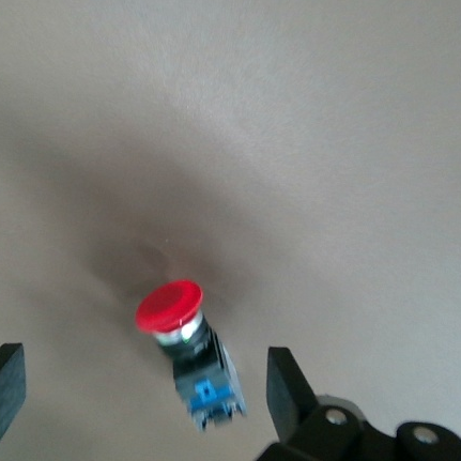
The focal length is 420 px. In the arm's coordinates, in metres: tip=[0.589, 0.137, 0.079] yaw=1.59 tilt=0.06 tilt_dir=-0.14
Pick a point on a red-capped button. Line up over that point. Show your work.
Red-capped button: pixel (170, 306)
Going straight down, the gripper lands at: (156, 297)
Gap right in the image ≈ 0.008 m
Gap up in the image ≈ -0.002 m
Image right, in the arm's axes = (cos(yaw), sin(yaw)) = (cos(1.59), sin(1.59)) = (-0.019, 1.000)
Image up, in the arm's axes = (-sin(yaw), cos(yaw)) = (-1.000, -0.019)
Move = gap right × image right + gap up × image up = 0.008 × (-0.019, 1.000) + (-0.002) × (-1.000, -0.019) = (0.002, 0.008) m
Goal = tip + move = (0.589, 0.137) + (0.002, 0.008) = (0.591, 0.145) m
Distance to move = √(0.002² + 0.008²) = 0.008 m
Already lined up (within 0.02 m)? 0.008 < 0.02, so yes
